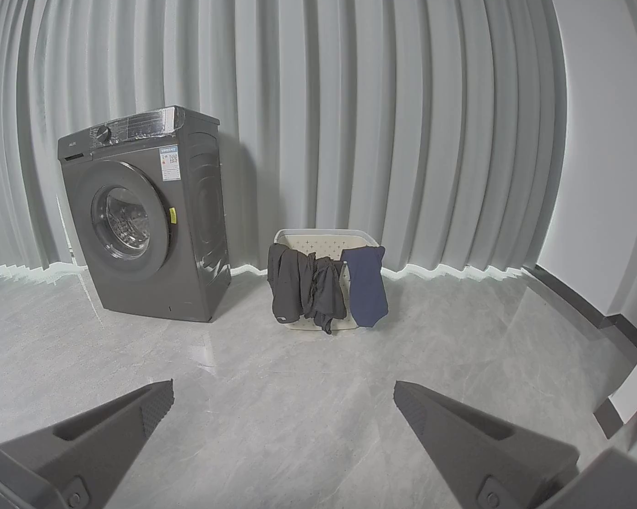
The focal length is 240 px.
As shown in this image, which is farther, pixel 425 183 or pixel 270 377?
pixel 425 183

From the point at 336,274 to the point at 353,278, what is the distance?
0.193 ft

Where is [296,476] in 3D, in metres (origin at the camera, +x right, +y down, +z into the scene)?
(-0.031, 0.531, 0.437)

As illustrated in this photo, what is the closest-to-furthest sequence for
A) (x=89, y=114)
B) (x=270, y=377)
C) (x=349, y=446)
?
(x=349, y=446), (x=270, y=377), (x=89, y=114)

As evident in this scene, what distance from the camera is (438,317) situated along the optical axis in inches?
42.34

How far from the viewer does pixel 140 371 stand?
632 mm

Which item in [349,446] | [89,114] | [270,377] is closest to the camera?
[349,446]

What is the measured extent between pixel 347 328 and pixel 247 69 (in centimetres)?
129.1

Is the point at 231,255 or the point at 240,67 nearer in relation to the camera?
the point at 240,67

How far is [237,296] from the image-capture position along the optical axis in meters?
1.133

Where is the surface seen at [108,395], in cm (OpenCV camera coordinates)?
(-66.3, 46.3, 50.8)

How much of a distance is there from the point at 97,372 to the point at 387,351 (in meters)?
1.094

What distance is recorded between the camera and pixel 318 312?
2.748 feet

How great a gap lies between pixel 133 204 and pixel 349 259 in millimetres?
842

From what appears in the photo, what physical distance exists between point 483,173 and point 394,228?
0.640m

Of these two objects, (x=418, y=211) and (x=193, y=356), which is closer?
(x=193, y=356)

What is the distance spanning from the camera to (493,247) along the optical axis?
1.451 metres

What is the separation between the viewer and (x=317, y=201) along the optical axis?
131.5 cm

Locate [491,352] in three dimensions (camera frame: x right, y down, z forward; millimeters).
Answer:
(736, 393, 857)

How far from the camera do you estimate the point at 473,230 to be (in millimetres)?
1382

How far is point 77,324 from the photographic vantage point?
2.475 ft

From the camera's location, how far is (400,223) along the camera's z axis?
52.67 inches

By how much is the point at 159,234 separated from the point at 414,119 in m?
1.286
